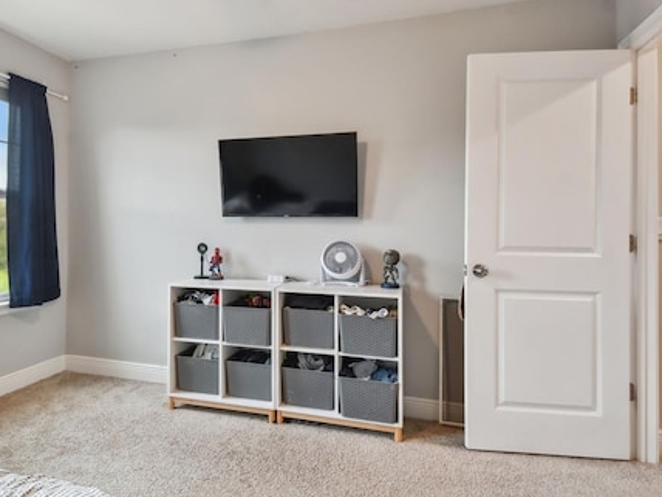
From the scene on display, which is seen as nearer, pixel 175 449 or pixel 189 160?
pixel 175 449

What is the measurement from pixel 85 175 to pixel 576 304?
336 cm

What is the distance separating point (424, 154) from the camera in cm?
295

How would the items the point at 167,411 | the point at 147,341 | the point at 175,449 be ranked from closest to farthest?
the point at 175,449 < the point at 167,411 < the point at 147,341

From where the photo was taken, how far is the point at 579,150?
98.8 inches

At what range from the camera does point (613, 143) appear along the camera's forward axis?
8.16ft

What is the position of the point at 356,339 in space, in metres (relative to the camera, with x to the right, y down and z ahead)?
(0.13, 0.52, 2.69)

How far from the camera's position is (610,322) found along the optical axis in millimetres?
2504

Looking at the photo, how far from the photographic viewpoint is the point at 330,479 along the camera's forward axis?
2179 mm

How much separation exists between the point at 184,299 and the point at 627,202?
250 centimetres

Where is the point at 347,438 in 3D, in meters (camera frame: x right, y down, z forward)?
(0.08, 1.05, 2.62)

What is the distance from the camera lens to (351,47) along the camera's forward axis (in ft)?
9.89

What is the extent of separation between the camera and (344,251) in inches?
115

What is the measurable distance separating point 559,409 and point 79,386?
119 inches

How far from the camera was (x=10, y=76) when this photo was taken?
111 inches

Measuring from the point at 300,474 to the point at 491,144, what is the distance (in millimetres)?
1894

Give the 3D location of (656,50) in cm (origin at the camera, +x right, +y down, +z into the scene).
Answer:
(156, -96, 248)

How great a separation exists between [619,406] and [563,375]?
0.92 feet

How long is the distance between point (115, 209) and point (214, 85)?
120 centimetres

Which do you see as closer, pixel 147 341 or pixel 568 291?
pixel 568 291

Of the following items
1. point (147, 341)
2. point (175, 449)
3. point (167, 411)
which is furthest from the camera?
point (147, 341)

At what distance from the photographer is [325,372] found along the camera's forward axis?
276 cm

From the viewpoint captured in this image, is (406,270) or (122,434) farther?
(406,270)
